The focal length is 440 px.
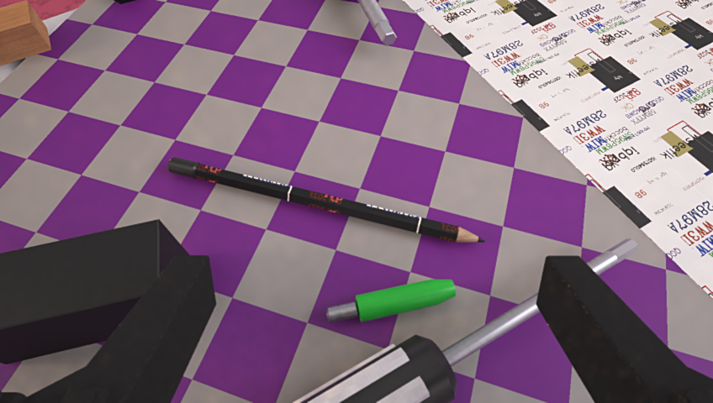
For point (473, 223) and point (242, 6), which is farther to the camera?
point (242, 6)

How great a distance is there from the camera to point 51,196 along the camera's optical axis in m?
0.18

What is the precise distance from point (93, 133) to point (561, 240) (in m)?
0.21

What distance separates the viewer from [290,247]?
0.17 metres

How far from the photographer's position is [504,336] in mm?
150

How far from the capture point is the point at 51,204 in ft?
0.60

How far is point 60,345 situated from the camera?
0.481 ft

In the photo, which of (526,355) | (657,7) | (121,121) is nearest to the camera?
(526,355)

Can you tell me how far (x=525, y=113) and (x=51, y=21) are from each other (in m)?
0.26

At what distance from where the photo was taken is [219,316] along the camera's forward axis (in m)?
0.16

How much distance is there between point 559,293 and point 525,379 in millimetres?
48

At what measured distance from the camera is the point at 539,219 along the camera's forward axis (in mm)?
172

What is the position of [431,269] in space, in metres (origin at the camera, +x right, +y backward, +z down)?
(0.028, -0.163, 0.025)

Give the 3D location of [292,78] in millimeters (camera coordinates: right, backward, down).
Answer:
(-32, -217, -61)

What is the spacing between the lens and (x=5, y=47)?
22.3 centimetres

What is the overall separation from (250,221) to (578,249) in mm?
127

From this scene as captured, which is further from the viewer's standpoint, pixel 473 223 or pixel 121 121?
pixel 121 121
